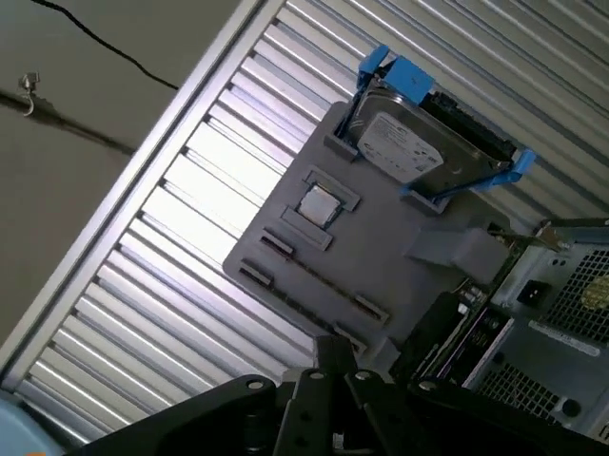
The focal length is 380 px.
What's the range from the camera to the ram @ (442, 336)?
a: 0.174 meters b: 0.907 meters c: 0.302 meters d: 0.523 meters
c: 0.302 meters
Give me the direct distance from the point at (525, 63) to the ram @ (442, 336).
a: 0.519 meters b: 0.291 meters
b: 0.291 meters
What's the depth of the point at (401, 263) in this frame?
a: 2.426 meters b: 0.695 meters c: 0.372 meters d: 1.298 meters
c: 0.372 meters
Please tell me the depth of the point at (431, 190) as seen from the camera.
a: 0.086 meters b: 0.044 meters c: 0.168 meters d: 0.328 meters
d: 0.328 meters
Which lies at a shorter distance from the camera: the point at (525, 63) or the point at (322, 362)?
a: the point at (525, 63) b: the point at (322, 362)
b: the point at (322, 362)
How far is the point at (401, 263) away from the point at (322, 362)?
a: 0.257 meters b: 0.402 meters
a: 0.257 meters
